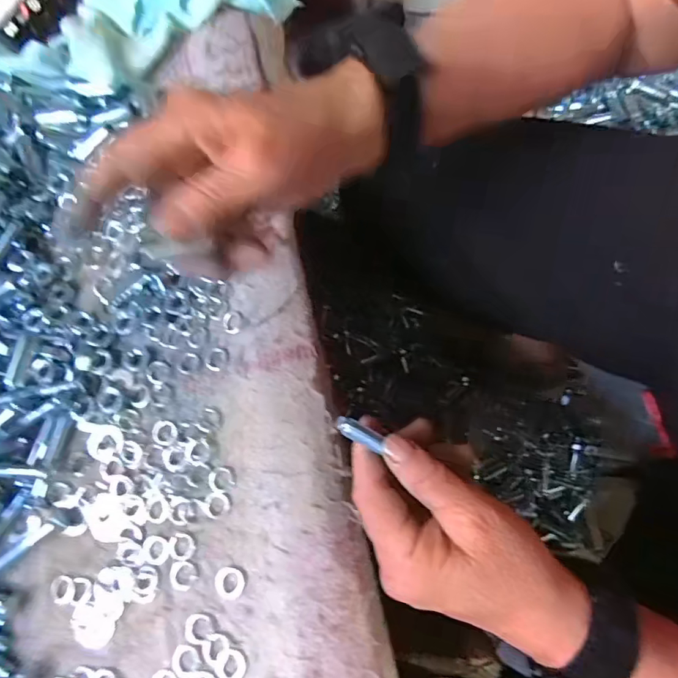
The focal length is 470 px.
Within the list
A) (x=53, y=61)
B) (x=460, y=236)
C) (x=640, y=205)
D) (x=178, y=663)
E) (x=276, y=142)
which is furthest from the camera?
(x=460, y=236)

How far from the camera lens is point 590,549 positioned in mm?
633

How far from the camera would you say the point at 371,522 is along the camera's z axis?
0.705 ft

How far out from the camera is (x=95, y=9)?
14.95 inches

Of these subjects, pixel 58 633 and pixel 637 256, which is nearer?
pixel 58 633

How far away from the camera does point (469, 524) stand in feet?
0.663

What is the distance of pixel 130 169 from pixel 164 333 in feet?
0.390

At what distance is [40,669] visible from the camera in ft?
0.819

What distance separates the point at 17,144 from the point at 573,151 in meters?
0.444

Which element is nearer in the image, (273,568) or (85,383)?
(273,568)

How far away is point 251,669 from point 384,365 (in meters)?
0.515

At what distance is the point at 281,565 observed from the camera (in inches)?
9.48

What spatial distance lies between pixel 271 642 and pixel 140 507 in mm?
104

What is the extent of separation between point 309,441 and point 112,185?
6.29 inches

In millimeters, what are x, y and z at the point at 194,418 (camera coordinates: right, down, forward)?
(-87, 48, 281)

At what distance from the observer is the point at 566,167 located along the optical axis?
42.3 cm

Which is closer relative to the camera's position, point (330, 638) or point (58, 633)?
point (330, 638)

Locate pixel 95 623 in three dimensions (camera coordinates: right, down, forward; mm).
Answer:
(-133, 155, 252)

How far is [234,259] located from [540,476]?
0.554 m

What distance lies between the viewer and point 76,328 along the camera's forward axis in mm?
309

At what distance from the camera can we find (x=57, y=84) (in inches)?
14.72

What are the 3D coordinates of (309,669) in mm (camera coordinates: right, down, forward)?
(-14, 159, 220)

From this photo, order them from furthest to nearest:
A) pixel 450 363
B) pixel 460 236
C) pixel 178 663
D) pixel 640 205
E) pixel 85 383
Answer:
pixel 450 363 → pixel 460 236 → pixel 640 205 → pixel 85 383 → pixel 178 663
